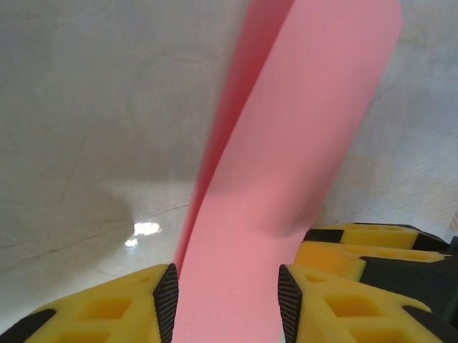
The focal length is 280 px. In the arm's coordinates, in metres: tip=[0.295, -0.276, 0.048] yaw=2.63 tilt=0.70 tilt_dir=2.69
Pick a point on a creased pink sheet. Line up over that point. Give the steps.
Creased pink sheet: pixel (308, 101)
Spot straight below the gripper: (179, 236)
Gap right in the picture ≈ 0.073 m
Gap up in the picture ≈ 0.046 m
Picture right, in the arm's axes = (cos(yaw), sin(yaw)) = (cos(2.63), sin(2.63)) = (-0.872, 0.490)
Picture up, in the arm's axes = (-sin(yaw), cos(yaw)) = (-0.490, -0.872)
Move = gap right × picture right + gap up × picture up = 0.073 × (-0.872, 0.490) + 0.046 × (-0.490, -0.872) = (-0.086, -0.004) m
Target = tip + move = (0.295, -0.276) + (-0.086, -0.004) = (0.209, -0.280) m
Distance to move = √((-0.086)² + (-0.004)²) = 0.086 m
Lined up before the move (within 0.02 m)? 0.086 ≥ 0.02, so no
